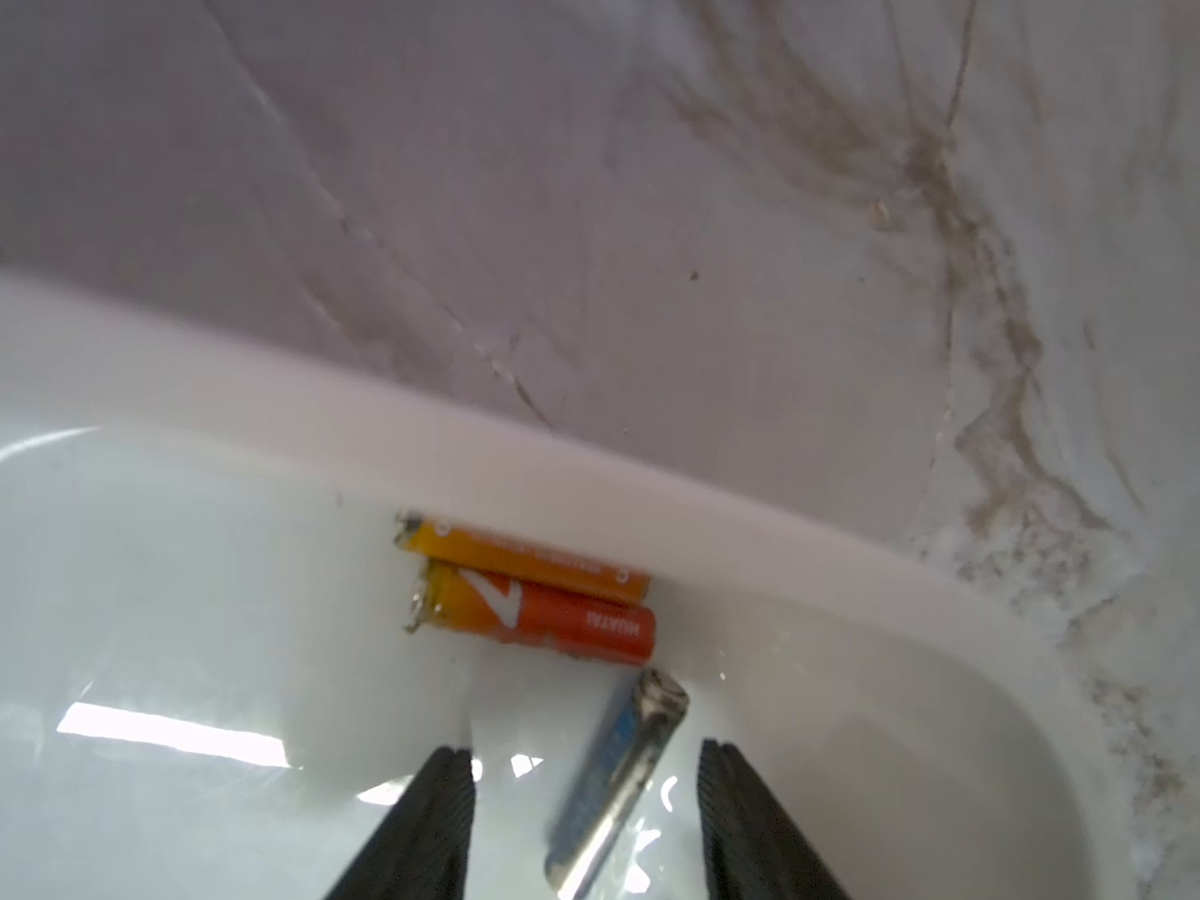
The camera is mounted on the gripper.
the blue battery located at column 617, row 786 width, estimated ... 0.012 m
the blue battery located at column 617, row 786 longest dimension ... 0.048 m
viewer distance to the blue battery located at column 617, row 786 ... 0.109 m
